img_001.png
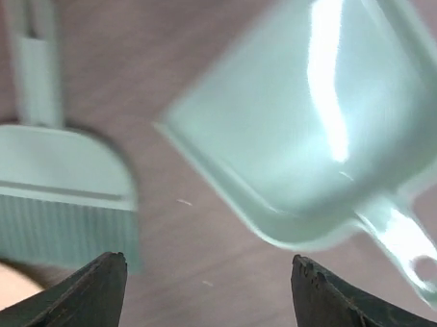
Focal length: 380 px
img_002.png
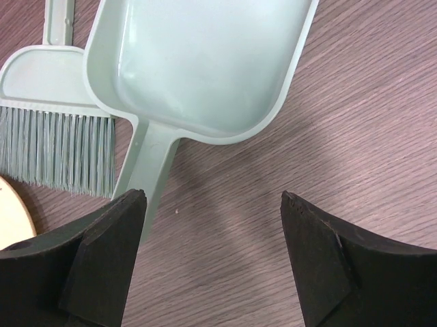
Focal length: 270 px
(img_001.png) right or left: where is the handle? Left
